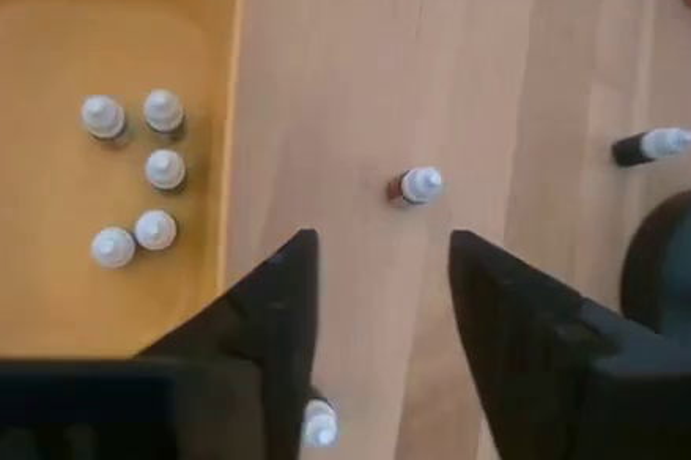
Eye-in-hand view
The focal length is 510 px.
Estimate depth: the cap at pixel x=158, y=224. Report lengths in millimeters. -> 229
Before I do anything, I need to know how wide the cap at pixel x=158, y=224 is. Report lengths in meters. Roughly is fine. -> 0.02
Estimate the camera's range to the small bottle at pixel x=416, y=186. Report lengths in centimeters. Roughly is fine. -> 26
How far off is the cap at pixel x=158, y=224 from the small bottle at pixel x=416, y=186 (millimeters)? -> 126
